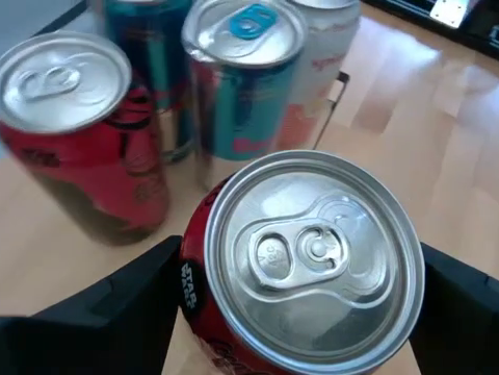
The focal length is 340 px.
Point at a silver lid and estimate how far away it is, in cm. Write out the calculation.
Position in the image: (315, 264)
Edge pixels: (206, 262), (423, 262)
Apparent size = 423 − 206 = 217 px
True size ≈ 5.2 cm
Depth = focal length × true size ÷ apparent size = 340 × 5.2 ÷ 217 = 8.1 cm
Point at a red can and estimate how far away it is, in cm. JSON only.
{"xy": [74, 121], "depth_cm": 12.7}
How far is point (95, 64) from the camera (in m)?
0.138
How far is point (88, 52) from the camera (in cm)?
14.0
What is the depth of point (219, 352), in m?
0.081
